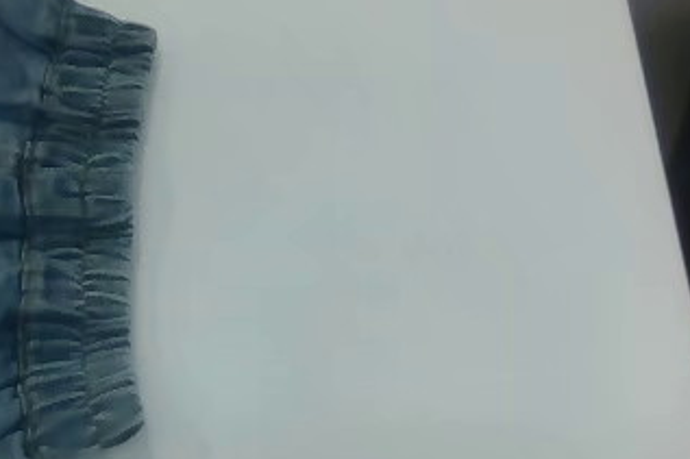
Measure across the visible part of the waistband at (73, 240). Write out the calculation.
Actual span ≈ 4.3 cm
Opposite edges: (22, 239), (131, 242)
Span in the image = √((131 − 22)² + (242 − 239)²) = 109 px
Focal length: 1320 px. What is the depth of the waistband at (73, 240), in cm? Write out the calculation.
Distance = focal length × actual span ÷ span in the image = 1320 × 4.3 ÷ 109 = 52.1 cm
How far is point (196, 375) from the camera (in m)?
0.50
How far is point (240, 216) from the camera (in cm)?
54.3
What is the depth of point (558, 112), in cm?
57.4
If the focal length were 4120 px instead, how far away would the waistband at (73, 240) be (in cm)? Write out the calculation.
Distance = focal length × actual span ÷ span in the image = 4120 × 4.3 ÷ 109 = 162.5 cm
